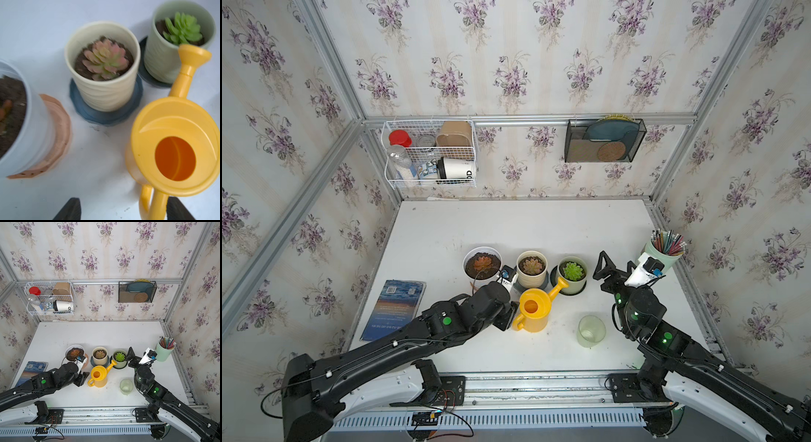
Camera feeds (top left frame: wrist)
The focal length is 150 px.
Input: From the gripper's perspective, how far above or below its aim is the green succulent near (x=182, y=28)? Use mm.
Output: Up 95 millimetres
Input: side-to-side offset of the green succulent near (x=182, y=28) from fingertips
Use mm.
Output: Right 91 millimetres
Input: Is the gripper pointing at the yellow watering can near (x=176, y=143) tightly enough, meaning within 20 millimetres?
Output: No
